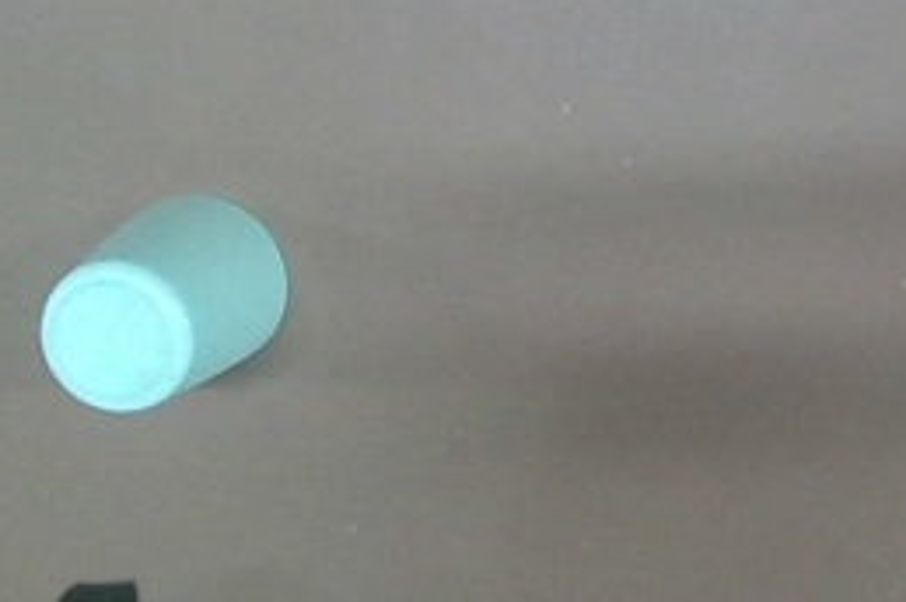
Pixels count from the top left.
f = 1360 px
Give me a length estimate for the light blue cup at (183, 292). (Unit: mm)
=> approx. 99 millimetres
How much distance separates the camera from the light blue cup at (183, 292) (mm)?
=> approx. 488 millimetres
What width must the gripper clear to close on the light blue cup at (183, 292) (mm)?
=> approx. 68 millimetres
